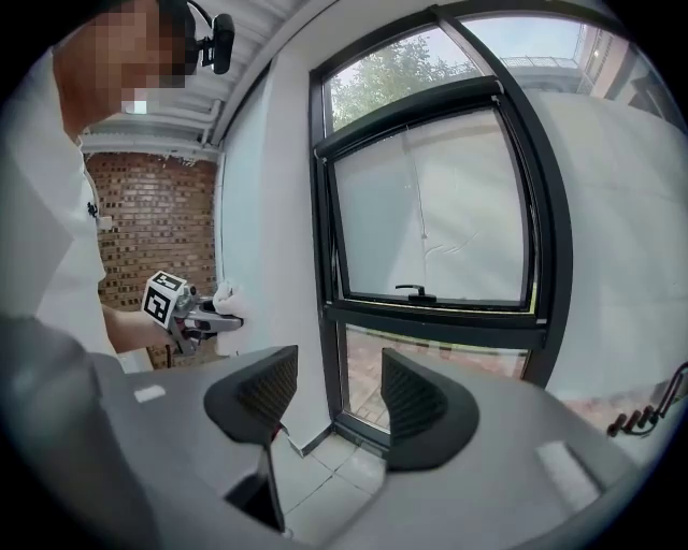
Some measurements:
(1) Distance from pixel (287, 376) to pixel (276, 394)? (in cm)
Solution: 1.3 cm
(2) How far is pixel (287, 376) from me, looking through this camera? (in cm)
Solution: 8.2 cm
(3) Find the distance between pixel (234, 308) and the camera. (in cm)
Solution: 25.6 cm
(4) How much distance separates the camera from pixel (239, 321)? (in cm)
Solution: 26.4 cm
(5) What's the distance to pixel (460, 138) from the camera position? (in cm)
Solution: 23.6 cm
